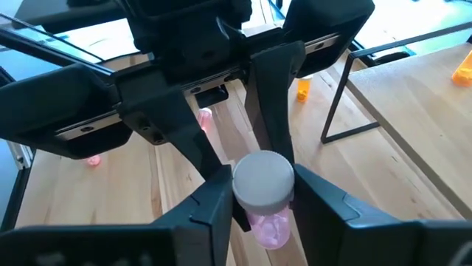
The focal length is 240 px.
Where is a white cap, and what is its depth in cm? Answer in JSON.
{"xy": [262, 173], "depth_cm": 9.4}
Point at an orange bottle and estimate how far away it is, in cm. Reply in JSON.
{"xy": [458, 77], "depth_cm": 28.8}
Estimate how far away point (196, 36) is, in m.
0.116
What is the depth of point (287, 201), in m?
0.090
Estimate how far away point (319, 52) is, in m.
0.140
